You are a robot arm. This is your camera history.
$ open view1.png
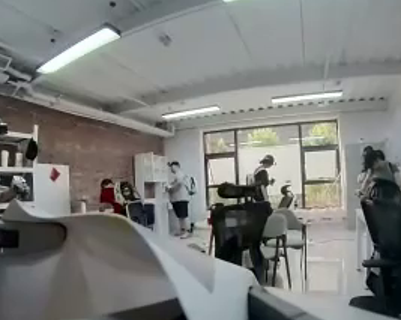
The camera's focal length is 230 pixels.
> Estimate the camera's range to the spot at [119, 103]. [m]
4.58 meters, roughly.
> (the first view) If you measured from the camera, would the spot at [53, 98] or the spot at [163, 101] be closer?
The spot at [53, 98] is closest.
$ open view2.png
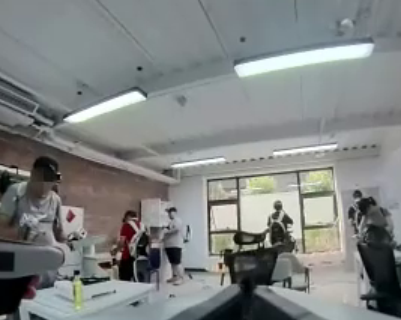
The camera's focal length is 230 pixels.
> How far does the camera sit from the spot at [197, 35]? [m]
1.97 meters or so.
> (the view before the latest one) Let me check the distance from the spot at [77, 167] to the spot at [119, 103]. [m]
About 1.49 meters apart.
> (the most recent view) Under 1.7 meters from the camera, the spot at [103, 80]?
no
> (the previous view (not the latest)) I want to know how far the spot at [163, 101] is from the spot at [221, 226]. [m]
Close to 3.16 meters.
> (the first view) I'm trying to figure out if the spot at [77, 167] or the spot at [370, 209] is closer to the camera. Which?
That would be the spot at [370, 209].
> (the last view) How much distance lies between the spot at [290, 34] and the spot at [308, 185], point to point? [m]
Roughly 3.50 meters in a straight line.
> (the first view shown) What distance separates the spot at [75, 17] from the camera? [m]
Roughly 2.08 meters from the viewpoint.
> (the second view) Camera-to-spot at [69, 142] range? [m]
3.61 meters, roughly.
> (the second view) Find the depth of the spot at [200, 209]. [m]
I'd estimate 5.24 meters.
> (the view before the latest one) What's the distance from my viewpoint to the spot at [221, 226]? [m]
The camera is 1.56 meters from the spot at [221, 226].
